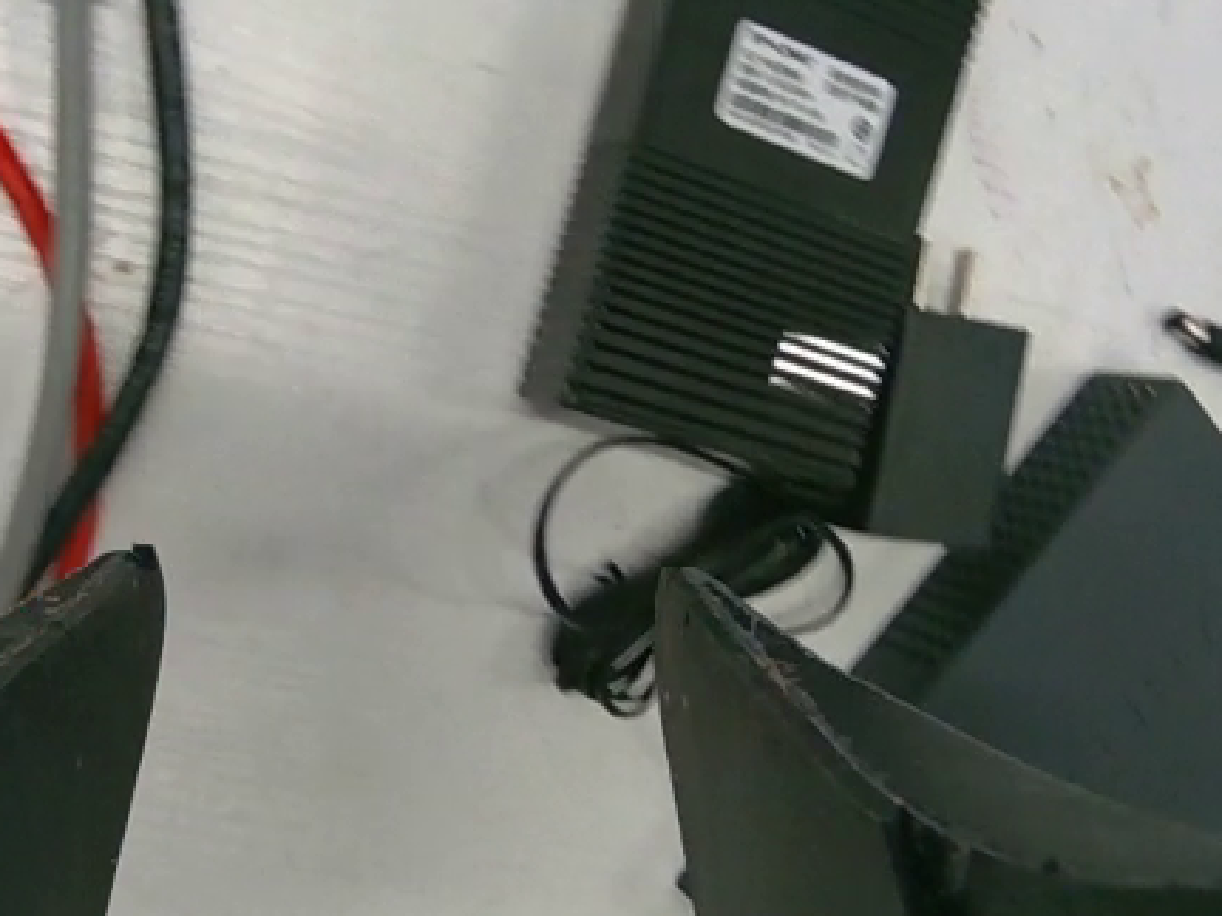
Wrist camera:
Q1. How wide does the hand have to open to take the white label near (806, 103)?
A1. 0.8 inches

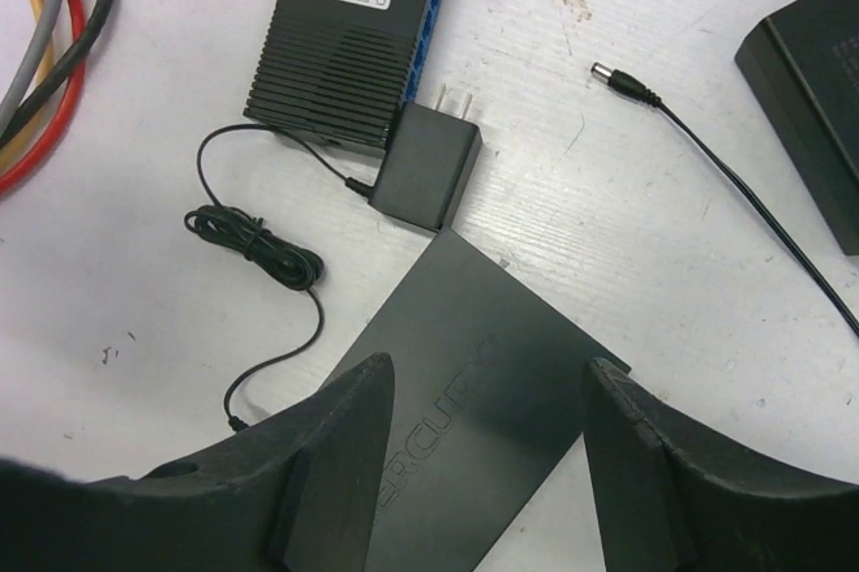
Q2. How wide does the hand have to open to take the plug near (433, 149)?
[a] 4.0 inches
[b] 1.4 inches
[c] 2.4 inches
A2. b

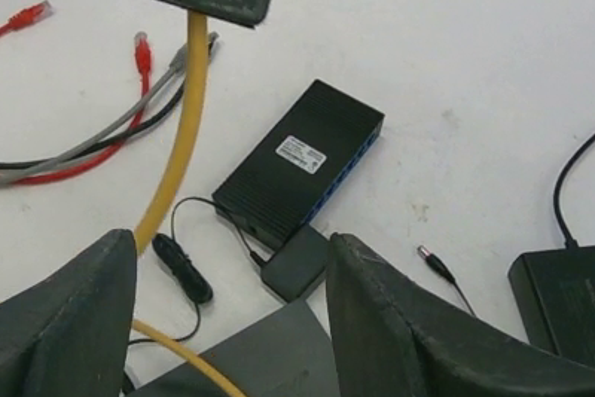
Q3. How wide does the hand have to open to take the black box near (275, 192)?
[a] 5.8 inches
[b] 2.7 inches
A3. b

